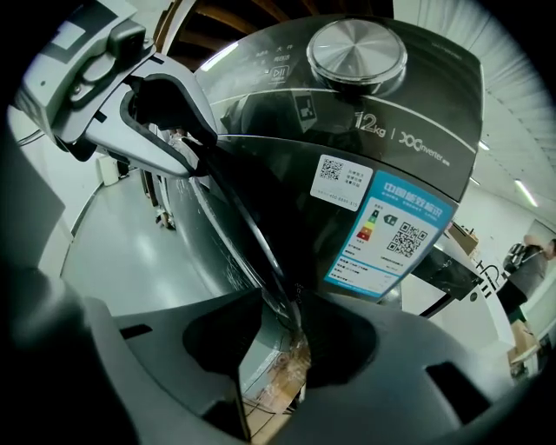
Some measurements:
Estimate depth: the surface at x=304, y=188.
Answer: The distance from the camera to the surface at x=304, y=188 is 4.3 inches.
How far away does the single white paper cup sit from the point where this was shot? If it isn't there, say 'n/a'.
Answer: n/a
